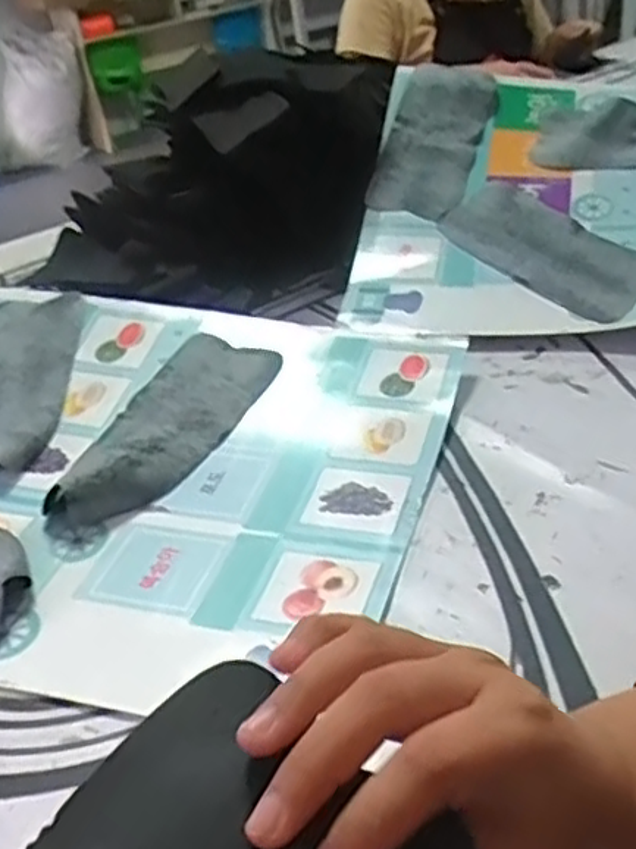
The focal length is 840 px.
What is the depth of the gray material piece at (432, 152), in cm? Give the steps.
Opposite edges: (462, 68), (407, 212)
Real span ≈ 17.3 cm
Apparent span = √((462 − 407)² + (212 − 68)²) = 154 px
Distance = focal length × real span / apparent span = 840 × 17.3 / 154 = 94.4 cm
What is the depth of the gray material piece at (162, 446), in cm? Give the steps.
Opposite edges: (246, 348), (69, 533)
Real span ≈ 20.5 cm
Apparent span = √((246 − 69)² + (533 − 348)²) = 256 px
Distance = focal length × real span / apparent span = 840 × 20.5 / 256 = 67.3 cm
